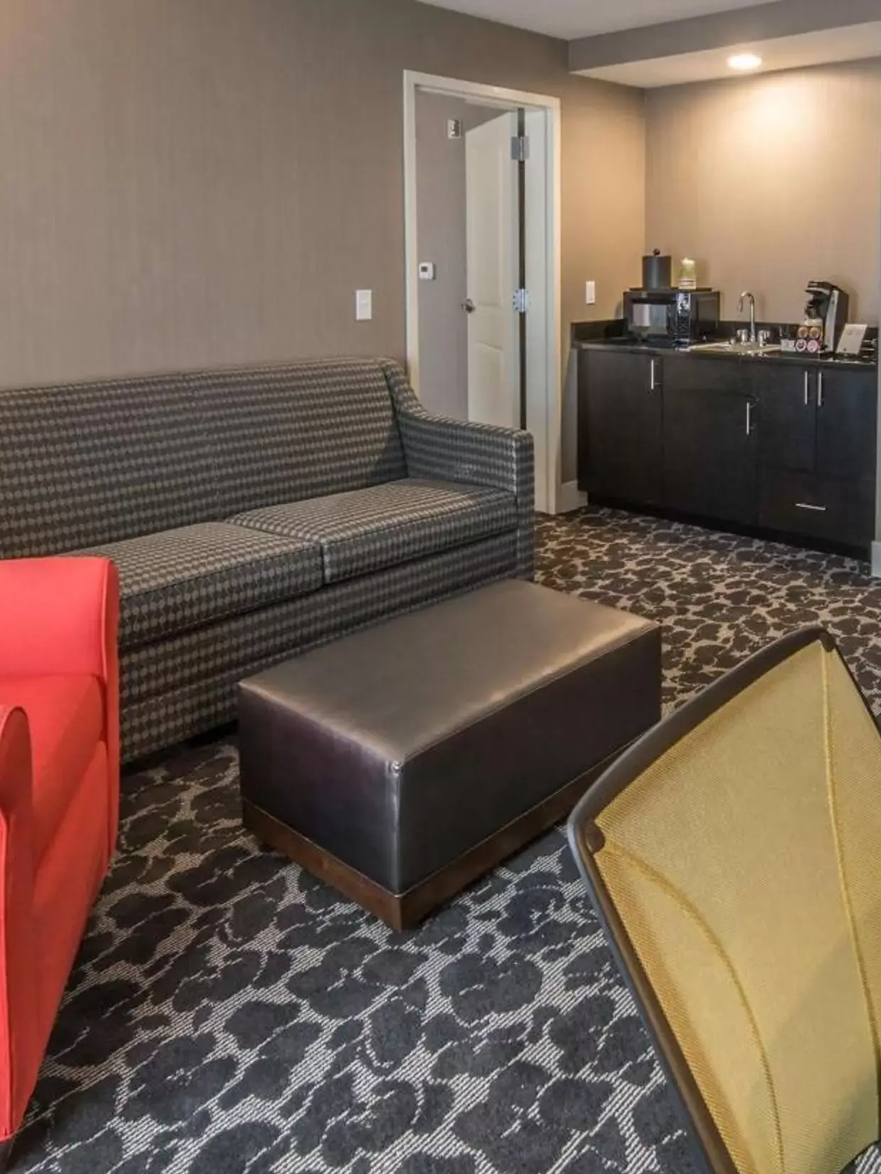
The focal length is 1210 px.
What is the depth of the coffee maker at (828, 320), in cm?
547.7
